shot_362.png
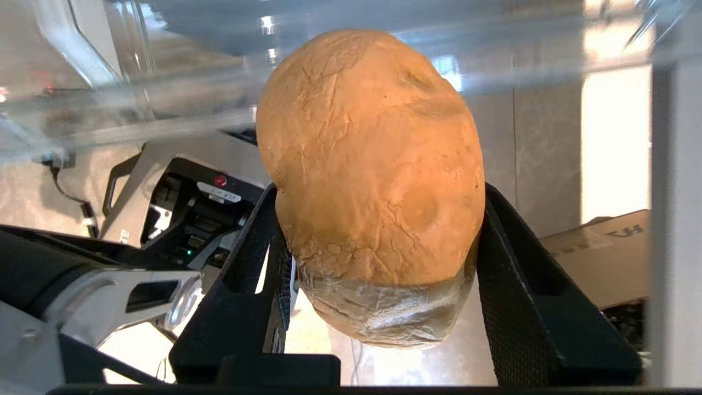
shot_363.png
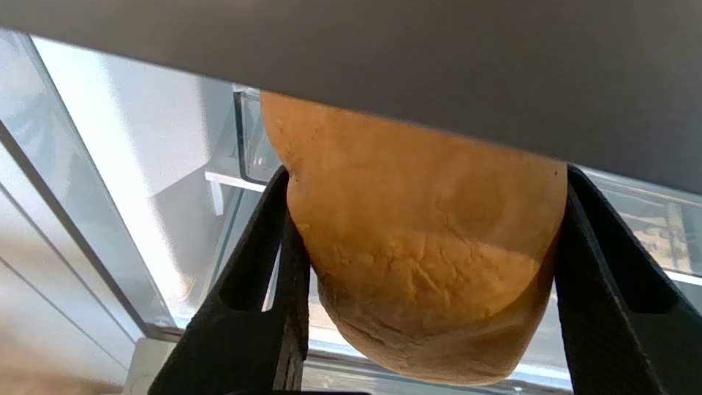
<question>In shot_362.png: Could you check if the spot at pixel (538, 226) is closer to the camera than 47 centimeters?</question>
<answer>No.</answer>
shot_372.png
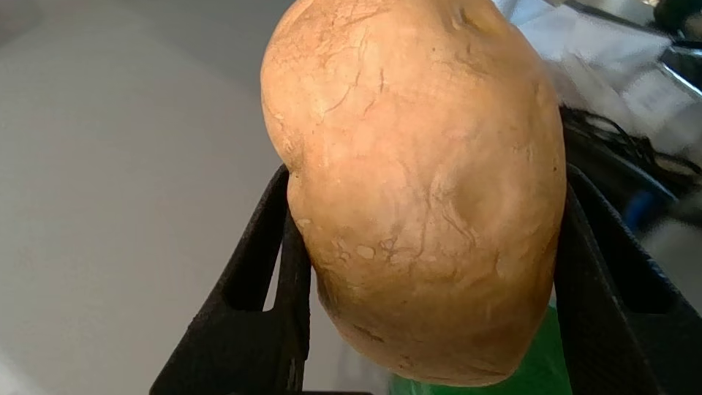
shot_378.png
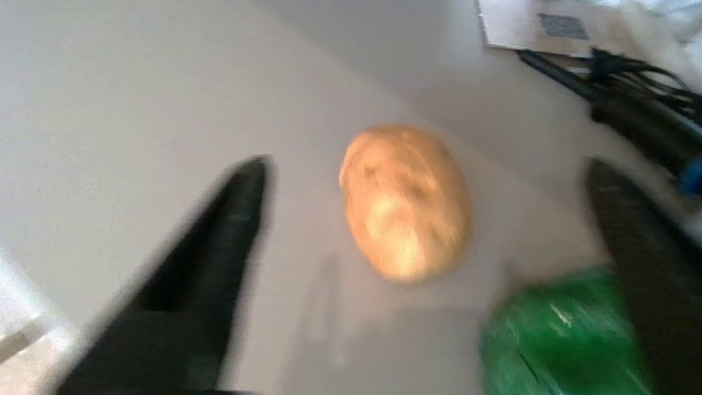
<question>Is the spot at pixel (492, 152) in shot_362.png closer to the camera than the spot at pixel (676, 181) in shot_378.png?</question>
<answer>No.</answer>
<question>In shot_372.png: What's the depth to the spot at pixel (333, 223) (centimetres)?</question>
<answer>8.8 centimeters.</answer>
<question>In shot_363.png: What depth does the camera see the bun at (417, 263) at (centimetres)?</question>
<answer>8.1 centimeters.</answer>
